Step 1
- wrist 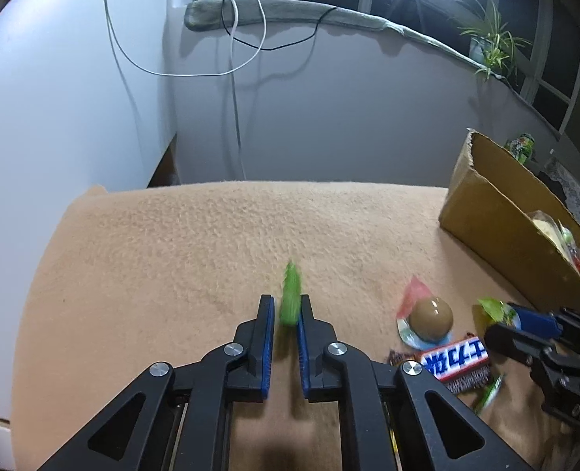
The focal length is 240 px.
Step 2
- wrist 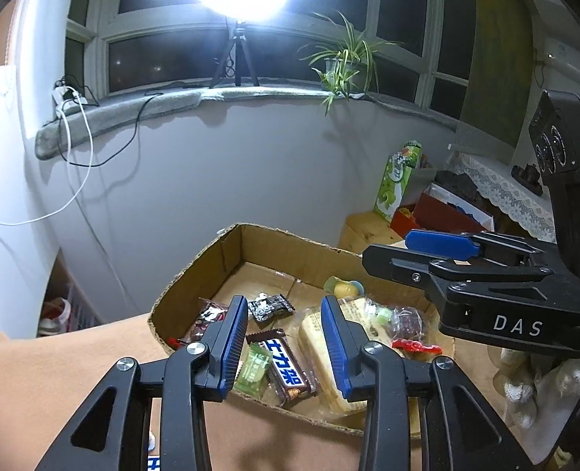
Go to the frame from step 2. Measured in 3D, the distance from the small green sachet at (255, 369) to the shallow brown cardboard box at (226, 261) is 13 cm.
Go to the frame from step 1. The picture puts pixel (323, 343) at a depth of 8 cm.
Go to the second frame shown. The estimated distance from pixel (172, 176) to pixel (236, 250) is 36 cm.
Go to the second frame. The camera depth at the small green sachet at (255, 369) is 18 cm.
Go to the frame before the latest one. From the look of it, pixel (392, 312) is 13 cm from the camera.
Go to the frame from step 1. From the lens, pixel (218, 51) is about 38 cm away.
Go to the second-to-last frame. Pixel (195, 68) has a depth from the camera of 40 cm.
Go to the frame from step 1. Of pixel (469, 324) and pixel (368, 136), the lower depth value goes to pixel (469, 324).
